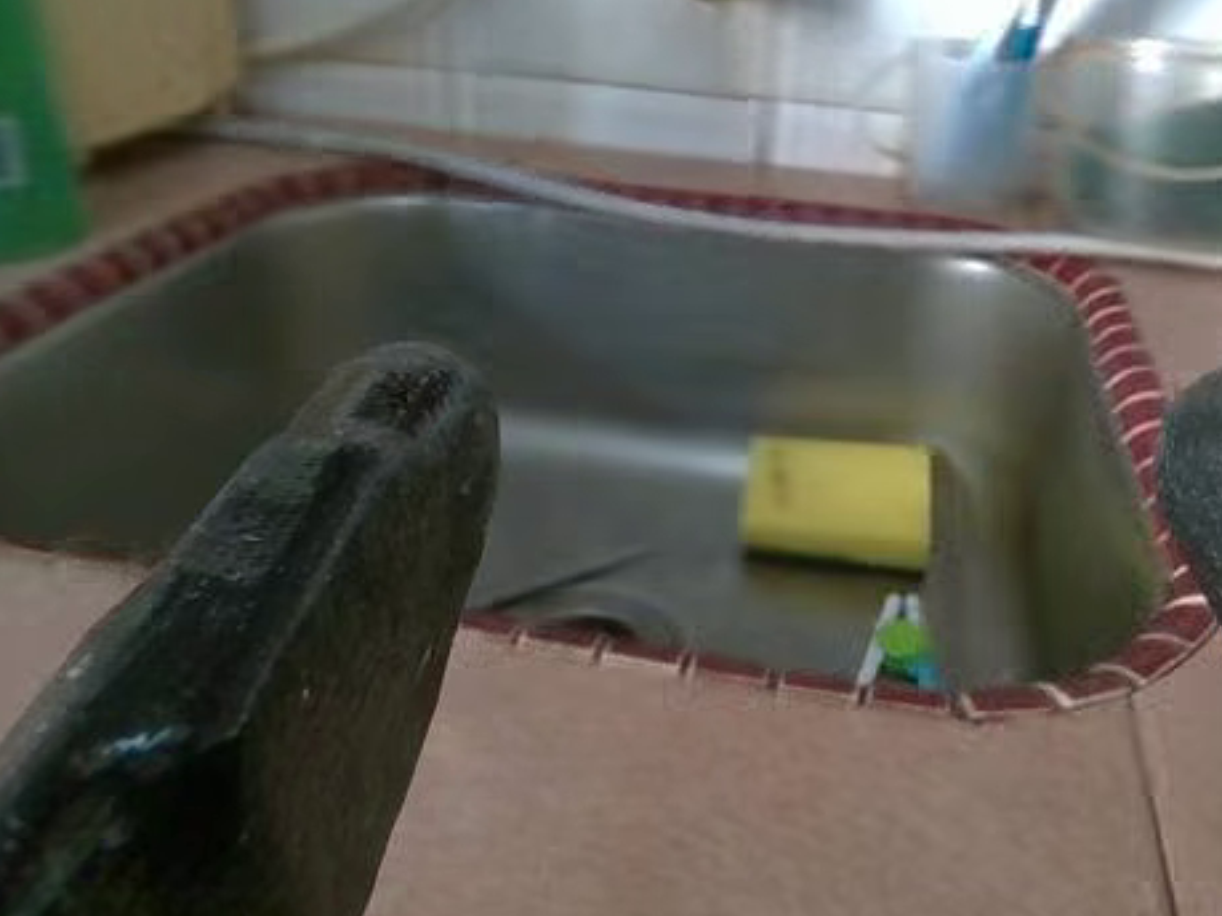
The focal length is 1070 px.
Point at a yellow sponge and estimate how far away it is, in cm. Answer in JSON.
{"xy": [845, 501], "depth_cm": 53.3}
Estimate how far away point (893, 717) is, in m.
0.225
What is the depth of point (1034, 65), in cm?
51.1
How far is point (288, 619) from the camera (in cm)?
6.3
